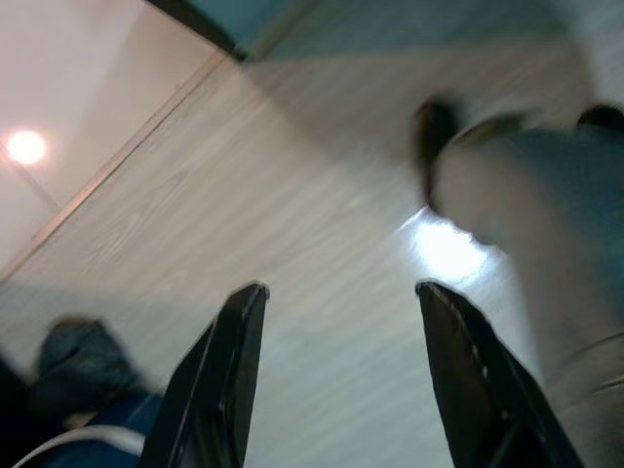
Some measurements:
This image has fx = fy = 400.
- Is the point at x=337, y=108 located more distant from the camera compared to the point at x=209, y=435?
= yes
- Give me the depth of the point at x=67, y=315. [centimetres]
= 75.2
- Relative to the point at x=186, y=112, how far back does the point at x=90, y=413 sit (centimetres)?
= 16.1
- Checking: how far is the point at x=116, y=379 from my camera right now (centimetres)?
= 77.3
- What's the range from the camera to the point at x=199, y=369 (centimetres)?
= 7.3
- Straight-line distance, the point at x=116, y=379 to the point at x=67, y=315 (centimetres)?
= 15.6
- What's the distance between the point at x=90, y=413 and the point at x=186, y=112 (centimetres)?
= 63.4
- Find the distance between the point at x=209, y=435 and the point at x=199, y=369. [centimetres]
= 1.2
